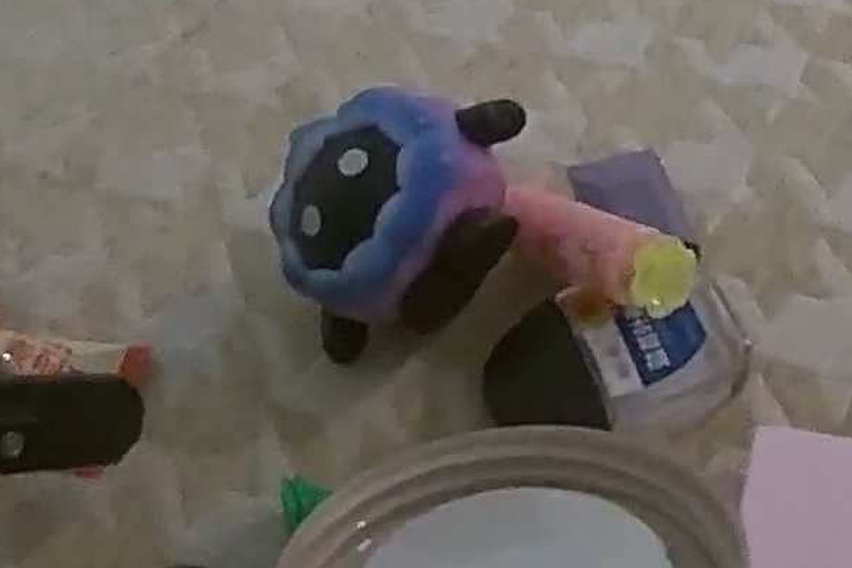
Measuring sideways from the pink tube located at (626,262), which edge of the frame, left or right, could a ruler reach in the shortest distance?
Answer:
Right
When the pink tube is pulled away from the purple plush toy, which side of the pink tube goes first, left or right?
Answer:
Right
